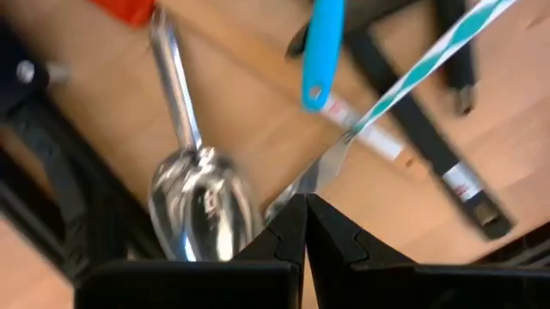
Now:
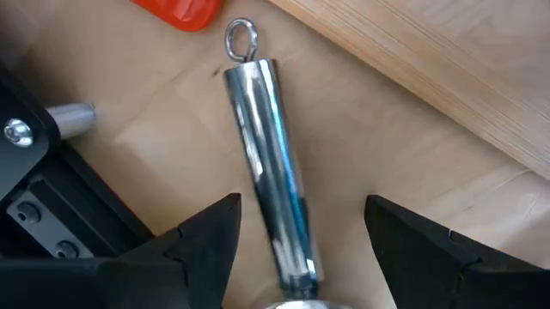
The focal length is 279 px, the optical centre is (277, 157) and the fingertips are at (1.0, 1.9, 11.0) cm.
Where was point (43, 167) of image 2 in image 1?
[29, 101]
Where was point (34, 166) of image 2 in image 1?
[29, 95]
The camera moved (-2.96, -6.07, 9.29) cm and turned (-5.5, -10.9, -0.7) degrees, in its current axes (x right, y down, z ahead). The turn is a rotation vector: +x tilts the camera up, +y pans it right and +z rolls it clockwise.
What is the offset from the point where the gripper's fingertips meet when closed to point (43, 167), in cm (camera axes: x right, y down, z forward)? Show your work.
Same point in image 1: (29, 101)
Lens distortion: small
Without the rotation = (29, 101) rotated by (5.5, 10.9, 0.7) degrees = (108, 79)
Parallax in y = 79 - 167 = -88 px
Pixels from centre = 79 - 157 = -78 px
Depth = (focal length * move down - pixels from centre * move ahead) / parallax = (279 * (-6.07) - (-78) * 9.29) / (-88) = (-1693.53 - (-724.62)) / (-88) = -968.91 / (-88) = 11.0 cm
Right of the camera ≈ -9.4 cm
Down from the camera ≈ 0.4 cm
Offset = (right, down, depth) - fingertips = (-9.4, 0.4, 11.0) - (1.0, 1.9, 11.0) = (-10.4, -1.5, 0.0) cm
Between the fingers? no
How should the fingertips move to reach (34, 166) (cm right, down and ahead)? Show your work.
Same point in image 1: (29, 95)
Lens distortion: small
Without the rotation = (29, 95) rotated by (5.5, 10.9, 0.7) degrees = (107, 74)
Parallax in y = 74 - 166 = -92 px
Pixels from centre = 74 - 157 = -83 px
Depth = (focal length * move down - pixels from centre * move ahead) / parallax = (279 * (-6.07) - (-83) * 9.29) / (-92) = (-1693.53 - (-771.07)) / (-92) = -922.46 / (-92) = 10.0 cm
Right of the camera = (x - centre x) * depth / focal length = (34 - 277) * 10.0 / 279 = -8.7 cm
Down from the camera = (y - centre y) * depth / focal length = (166 - 157) * 10.0 / 279 = 0.3 cm
Offset = (right, down, depth) - fingertips = (-8.7, 0.3, 10.0) - (1.0, 1.9, 11.0) = (-9.7, -1.6, -1.0) cm
Between the fingers? no
